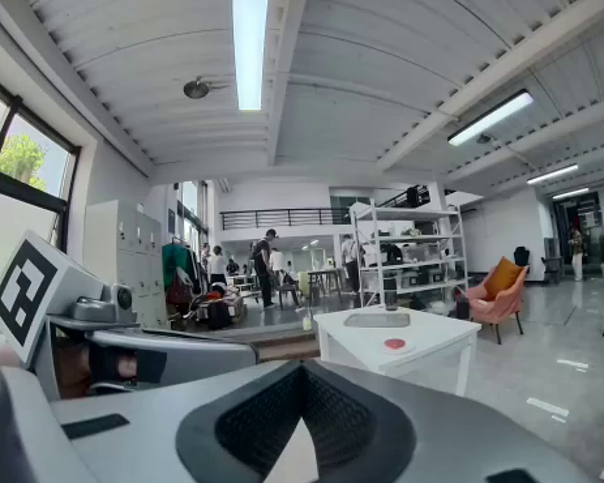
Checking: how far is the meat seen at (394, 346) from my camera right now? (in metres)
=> Somewhere near 0.63 m.
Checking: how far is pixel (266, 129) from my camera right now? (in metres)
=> Somewhere near 2.42 m.
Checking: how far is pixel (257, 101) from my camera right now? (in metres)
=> Somewhere near 1.54 m.
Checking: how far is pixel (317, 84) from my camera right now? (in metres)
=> Somewhere near 1.76 m.
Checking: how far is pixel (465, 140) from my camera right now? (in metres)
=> Somewhere near 1.98 m.
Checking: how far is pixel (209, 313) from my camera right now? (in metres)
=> Somewhere near 2.65 m.
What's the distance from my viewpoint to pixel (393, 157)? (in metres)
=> I'd estimate 2.95 m.
